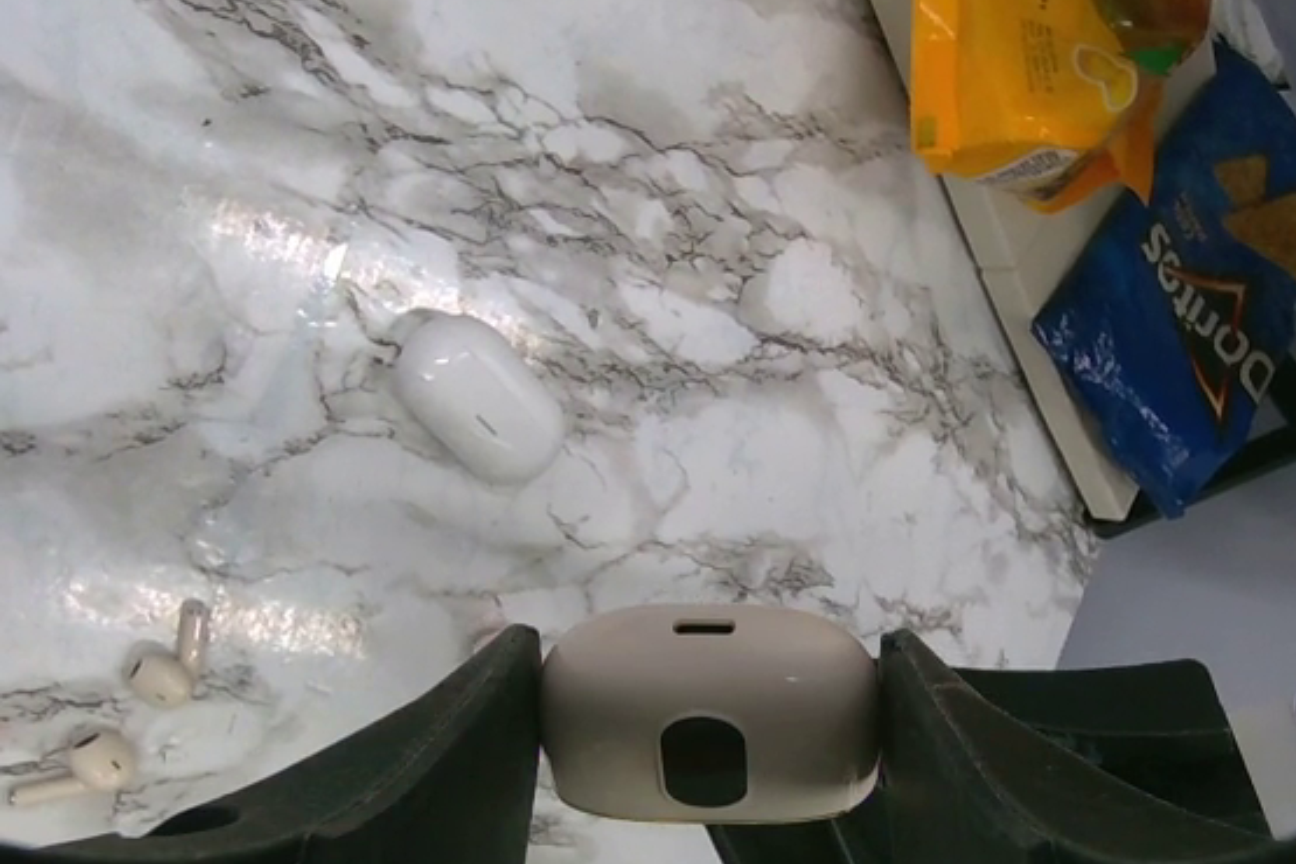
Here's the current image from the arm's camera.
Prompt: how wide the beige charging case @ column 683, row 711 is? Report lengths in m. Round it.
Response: ~0.03 m

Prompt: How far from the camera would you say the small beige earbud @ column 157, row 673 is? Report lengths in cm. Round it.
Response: ~28 cm

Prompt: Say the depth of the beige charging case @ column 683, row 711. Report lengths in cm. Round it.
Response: ~13 cm

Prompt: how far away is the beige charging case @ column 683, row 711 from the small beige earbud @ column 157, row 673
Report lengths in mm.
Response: ~230 mm

